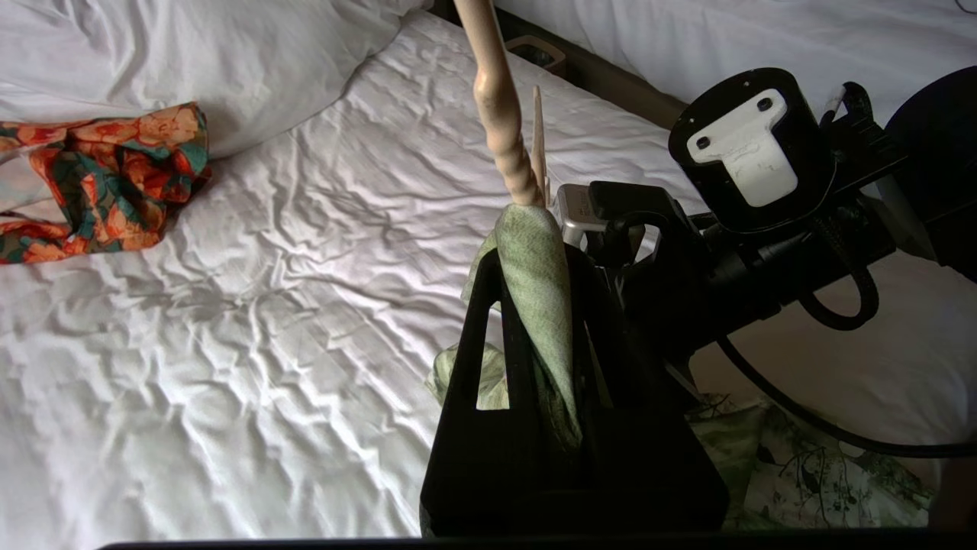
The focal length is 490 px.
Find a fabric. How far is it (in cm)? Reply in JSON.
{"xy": [120, 166], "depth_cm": 73.8}
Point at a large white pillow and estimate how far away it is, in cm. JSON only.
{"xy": [103, 58], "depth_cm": 76.8}
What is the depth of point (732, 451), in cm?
46.1
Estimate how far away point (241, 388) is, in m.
0.589
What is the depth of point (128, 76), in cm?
78.8
